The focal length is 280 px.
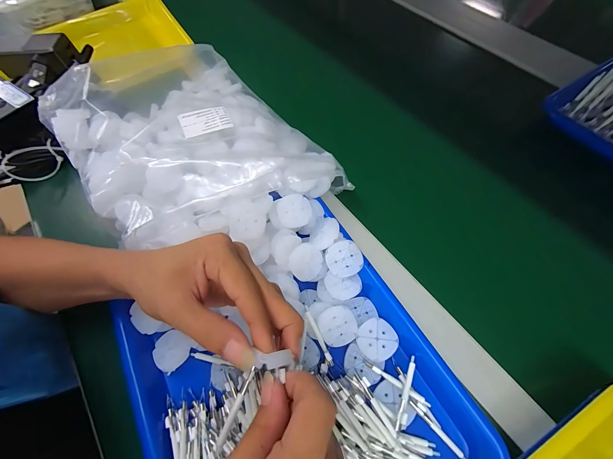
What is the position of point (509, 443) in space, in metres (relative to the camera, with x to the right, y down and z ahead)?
(0.170, 0.179, 0.232)

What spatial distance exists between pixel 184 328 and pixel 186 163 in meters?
0.183

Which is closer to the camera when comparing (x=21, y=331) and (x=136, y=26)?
(x=21, y=331)

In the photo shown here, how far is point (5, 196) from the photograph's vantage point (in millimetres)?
961

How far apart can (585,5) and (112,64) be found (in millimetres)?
1094

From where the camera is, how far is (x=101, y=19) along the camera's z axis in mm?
574

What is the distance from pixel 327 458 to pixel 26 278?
0.297 metres

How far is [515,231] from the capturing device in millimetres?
409

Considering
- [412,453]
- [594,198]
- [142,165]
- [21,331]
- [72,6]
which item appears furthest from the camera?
[72,6]

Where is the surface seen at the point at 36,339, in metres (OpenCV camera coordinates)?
(-0.248, 0.101, 0.255)

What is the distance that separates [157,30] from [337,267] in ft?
2.240

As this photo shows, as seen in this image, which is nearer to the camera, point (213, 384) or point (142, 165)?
point (213, 384)

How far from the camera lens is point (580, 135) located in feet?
1.189

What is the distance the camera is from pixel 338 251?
28.0cm

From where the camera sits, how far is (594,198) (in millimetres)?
422

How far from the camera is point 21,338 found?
0.244m

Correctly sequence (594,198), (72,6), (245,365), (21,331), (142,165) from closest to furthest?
1. (245,365)
2. (21,331)
3. (142,165)
4. (594,198)
5. (72,6)

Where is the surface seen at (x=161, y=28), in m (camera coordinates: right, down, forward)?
(-0.320, -0.444, 0.611)

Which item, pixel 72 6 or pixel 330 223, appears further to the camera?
pixel 72 6

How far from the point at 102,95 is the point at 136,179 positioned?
0.563ft

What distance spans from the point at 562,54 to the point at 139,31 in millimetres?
851

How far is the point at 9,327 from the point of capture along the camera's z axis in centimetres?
23.7

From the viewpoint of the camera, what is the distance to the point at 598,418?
21.2cm
